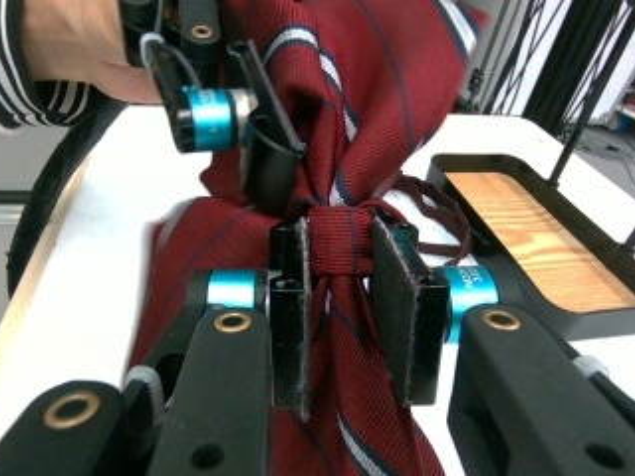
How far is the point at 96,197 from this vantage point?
13.72 inches

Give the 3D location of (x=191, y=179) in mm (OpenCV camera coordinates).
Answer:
(-114, -53, 384)

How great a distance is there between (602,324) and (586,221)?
110 millimetres

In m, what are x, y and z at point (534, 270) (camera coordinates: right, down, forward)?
(0.161, 0.024, 0.328)

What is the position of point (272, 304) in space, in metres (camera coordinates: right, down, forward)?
(-0.007, 0.011, 0.071)

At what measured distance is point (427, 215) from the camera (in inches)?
14.93

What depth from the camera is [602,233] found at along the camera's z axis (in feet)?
1.13

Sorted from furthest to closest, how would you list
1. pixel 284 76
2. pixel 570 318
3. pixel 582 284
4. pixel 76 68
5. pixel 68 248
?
pixel 582 284 → pixel 68 248 → pixel 570 318 → pixel 76 68 → pixel 284 76

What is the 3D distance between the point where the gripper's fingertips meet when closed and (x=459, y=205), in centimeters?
27.0

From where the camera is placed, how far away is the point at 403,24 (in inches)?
4.17

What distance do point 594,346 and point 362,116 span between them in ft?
0.90

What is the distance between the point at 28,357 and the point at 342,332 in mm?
224

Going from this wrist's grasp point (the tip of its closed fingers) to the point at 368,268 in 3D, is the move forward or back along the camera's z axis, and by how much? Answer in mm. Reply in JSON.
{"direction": "back", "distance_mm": 25}

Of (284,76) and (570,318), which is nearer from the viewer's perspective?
(284,76)

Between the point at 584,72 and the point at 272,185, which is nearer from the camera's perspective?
the point at 272,185

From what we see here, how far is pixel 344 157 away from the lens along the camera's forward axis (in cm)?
9.5

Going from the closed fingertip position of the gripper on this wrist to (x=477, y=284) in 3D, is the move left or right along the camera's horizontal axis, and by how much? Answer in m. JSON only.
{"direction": "right", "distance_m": 0.024}

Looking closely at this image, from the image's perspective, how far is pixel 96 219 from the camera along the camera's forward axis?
326 mm

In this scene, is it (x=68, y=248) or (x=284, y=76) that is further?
(x=68, y=248)

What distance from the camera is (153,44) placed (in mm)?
108

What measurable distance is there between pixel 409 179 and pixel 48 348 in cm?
30.8

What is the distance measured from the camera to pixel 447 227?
14.49 inches

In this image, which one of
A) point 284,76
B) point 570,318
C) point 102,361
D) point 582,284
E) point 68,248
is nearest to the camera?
point 284,76

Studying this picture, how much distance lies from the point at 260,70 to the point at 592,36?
4.446ft

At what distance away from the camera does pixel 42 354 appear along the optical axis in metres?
0.23

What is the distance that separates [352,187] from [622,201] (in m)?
0.48

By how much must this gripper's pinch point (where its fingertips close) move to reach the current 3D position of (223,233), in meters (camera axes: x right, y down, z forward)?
(-0.025, -0.007, -0.016)
